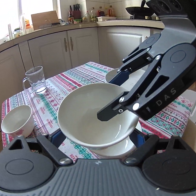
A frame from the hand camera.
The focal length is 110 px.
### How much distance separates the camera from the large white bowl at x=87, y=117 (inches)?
Around 7.0in.

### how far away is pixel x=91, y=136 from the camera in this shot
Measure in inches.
6.3in from the camera.

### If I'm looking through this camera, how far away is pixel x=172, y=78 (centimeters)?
Around 7.1cm.

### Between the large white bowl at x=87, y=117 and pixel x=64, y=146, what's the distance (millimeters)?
Just about 114mm.

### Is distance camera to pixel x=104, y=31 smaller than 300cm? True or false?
true

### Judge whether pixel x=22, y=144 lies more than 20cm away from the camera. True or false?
false

